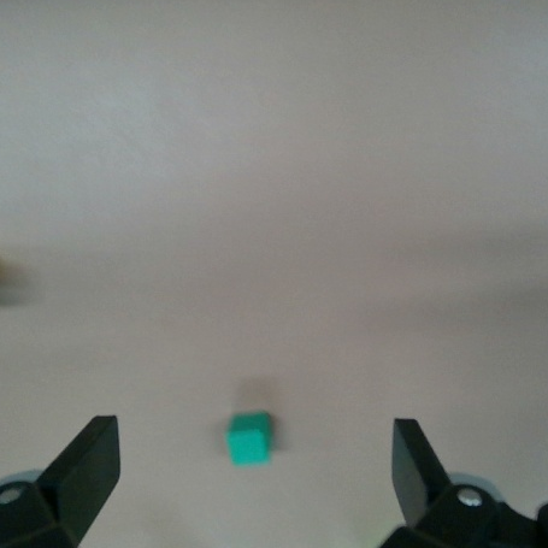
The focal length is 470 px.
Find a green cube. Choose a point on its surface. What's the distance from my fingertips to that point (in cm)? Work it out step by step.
Where the fingertips would meet: pixel (261, 430), depth ≈ 16.4 cm
Green cube: pixel (249, 437), depth ≈ 59.8 cm
Ahead = object depth − fingertip depth = 59.8 − 16.4 = 43.4 cm
Right of the fingertips ≈ -4.3 cm
Down from the fingertips ≈ 16.8 cm
Straight-line distance = √(ahead² + right² + down²) = √(43.4² + (-4.3)² + 16.8²) = 46.7 cm
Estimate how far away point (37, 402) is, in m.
0.670
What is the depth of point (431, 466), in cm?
11.7
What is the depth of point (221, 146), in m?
0.572
